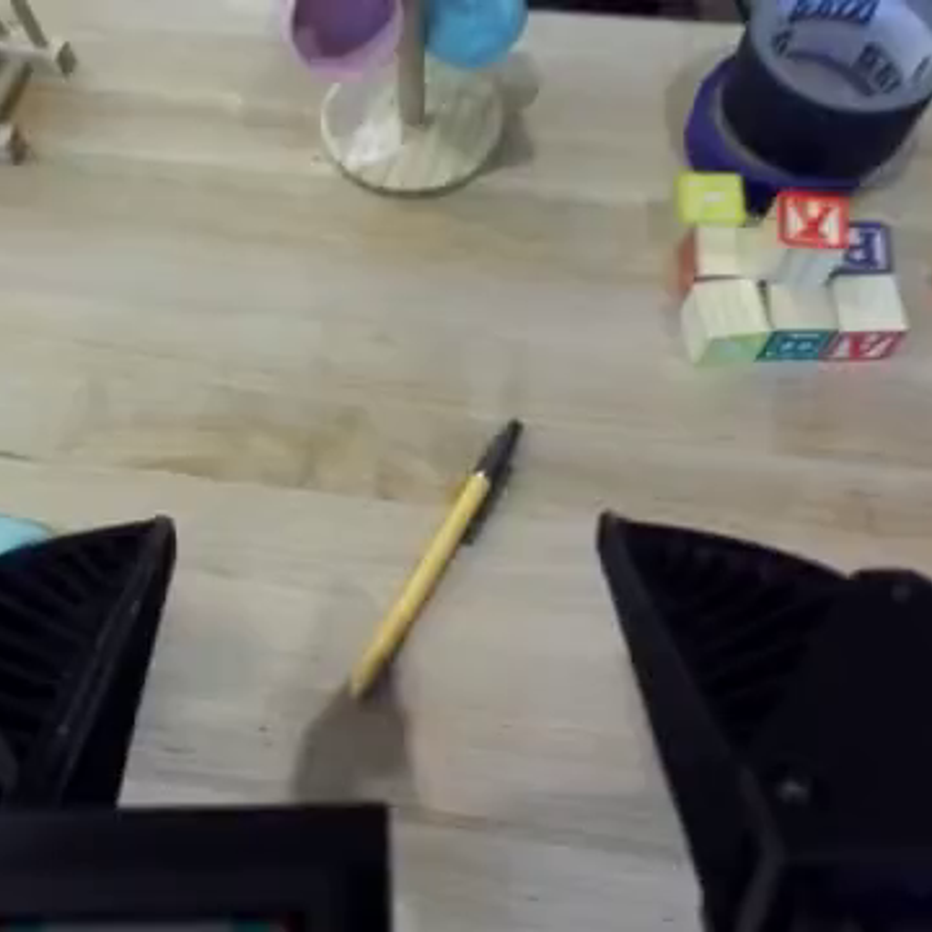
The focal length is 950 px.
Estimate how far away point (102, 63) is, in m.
0.558
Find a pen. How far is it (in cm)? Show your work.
Position in the image: (493, 469)
Endpoints: (358, 697), (520, 426)
Apparent size = √((520 − 358)² + (697 − 426)²) = 316 px
Physical size ≈ 14.4 cm
Distance from the camera = focal length × physical size ÷ apparent size = 950 × 14.4 ÷ 316 = 43.3 cm
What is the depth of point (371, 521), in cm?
43.8
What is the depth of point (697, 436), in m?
0.447
